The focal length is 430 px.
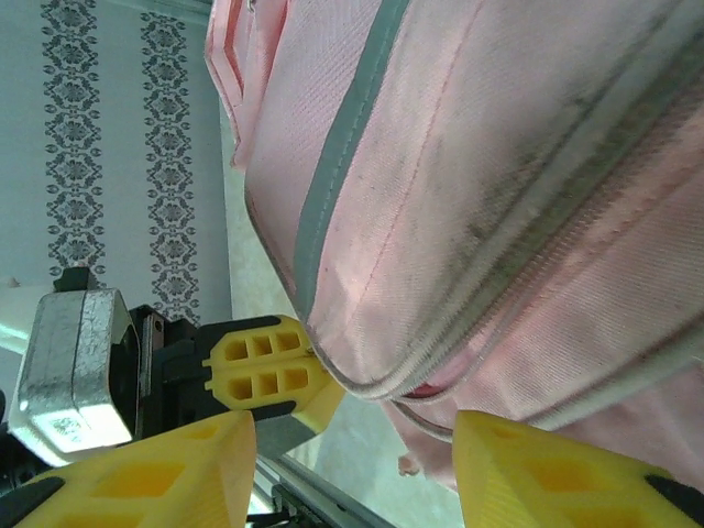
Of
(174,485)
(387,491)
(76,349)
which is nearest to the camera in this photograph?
(174,485)

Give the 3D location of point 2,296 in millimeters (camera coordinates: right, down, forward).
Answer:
(-116, 9, 141)

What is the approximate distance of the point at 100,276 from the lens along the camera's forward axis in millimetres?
636

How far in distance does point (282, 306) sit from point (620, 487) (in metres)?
0.442

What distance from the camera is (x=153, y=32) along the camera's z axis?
2.338 ft

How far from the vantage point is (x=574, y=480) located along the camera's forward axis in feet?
0.230

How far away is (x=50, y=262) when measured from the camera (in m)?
0.605

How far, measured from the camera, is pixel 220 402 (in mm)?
180

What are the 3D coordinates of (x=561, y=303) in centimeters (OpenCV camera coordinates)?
(6.0, 1.0, 12.3)

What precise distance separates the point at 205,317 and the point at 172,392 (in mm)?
547

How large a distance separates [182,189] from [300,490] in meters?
0.499

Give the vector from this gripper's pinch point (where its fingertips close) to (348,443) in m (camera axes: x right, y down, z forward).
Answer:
(-0.004, 0.114, 0.275)

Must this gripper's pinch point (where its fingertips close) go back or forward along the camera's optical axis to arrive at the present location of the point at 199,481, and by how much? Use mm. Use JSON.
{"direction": "back", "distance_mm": 30}

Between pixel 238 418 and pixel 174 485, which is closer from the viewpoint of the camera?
pixel 174 485

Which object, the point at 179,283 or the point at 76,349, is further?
the point at 179,283

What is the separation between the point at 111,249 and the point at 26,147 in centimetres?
17.7

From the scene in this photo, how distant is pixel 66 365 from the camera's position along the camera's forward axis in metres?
0.130

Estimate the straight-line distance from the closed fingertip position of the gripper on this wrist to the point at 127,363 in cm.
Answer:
10.6

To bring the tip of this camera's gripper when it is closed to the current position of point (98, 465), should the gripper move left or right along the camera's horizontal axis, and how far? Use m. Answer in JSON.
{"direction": "left", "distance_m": 0.040}

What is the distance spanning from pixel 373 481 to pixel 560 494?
1.007ft

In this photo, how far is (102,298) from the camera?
0.146 m

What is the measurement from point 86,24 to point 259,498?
0.748 meters

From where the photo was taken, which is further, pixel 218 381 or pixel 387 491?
pixel 387 491

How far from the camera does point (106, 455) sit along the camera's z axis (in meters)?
0.070

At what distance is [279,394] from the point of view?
183 millimetres

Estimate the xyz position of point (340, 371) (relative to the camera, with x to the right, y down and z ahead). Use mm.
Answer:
(-5, 39, 166)

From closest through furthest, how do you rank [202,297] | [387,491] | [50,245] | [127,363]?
[127,363] → [387,491] → [50,245] → [202,297]
